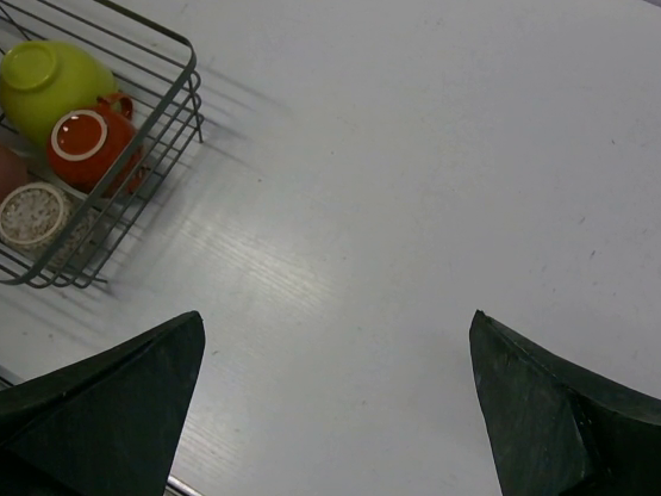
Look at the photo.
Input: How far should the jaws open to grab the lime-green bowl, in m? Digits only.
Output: 0.096
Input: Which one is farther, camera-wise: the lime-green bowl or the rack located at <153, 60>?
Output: rack
